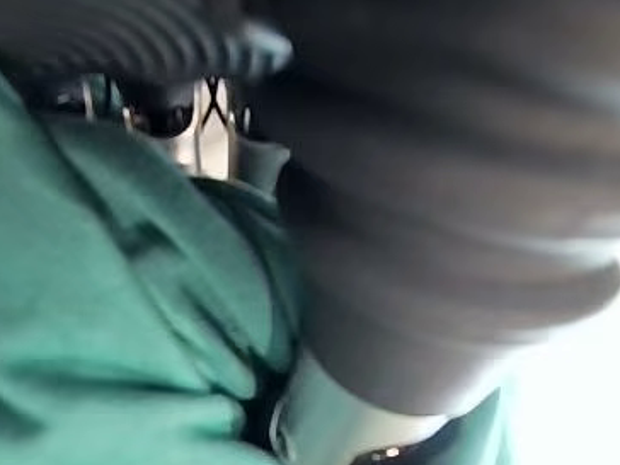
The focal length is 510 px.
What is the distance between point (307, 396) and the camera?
7.3 centimetres

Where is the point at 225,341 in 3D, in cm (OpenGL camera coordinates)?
(-1.2, -1.6, -7.3)

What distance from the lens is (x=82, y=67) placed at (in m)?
0.08

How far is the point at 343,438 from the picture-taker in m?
0.07

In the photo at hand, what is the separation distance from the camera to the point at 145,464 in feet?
0.21

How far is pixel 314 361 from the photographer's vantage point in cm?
7.2

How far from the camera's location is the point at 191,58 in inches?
2.90

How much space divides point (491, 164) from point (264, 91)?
28mm

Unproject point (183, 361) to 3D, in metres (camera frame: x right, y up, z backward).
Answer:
(-0.018, -0.018, -0.068)

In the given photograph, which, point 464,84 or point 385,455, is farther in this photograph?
point 385,455

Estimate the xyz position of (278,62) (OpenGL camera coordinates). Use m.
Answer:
(-0.004, 0.021, -0.067)

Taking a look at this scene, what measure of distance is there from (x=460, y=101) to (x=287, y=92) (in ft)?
0.06

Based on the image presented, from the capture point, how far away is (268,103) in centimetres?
6.5

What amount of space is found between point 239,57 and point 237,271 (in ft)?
0.10

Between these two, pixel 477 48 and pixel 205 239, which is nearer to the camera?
pixel 477 48

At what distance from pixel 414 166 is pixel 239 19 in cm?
2.7

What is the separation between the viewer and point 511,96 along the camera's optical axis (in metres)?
0.05

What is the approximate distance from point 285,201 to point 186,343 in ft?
0.08

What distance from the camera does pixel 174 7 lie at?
0.07m
